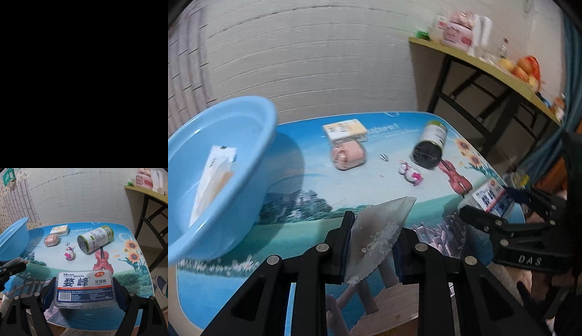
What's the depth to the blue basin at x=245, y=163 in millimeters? 90 millimetres
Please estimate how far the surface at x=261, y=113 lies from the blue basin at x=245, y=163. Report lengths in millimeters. 107 millimetres
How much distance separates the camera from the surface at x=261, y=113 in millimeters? 160 millimetres
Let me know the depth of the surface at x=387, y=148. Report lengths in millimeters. 277 millimetres
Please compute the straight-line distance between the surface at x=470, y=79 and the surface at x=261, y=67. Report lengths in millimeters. 913 millimetres
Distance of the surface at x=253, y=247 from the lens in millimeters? 131 millimetres
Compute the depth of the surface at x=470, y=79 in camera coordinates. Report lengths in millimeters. 598 millimetres
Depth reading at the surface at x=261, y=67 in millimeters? 463 millimetres
